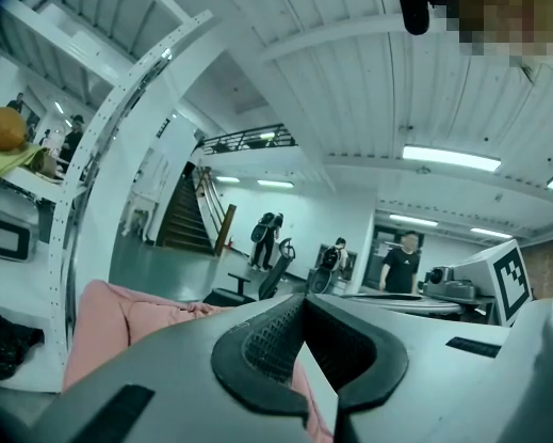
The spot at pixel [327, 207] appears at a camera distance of 362.5 cm.
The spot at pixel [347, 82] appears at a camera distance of 127.6 cm.
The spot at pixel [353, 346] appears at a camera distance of 5.8 cm.
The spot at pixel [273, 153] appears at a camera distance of 341.1 cm.
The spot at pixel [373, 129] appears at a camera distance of 172.7 cm.
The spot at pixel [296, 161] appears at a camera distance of 315.0 cm.
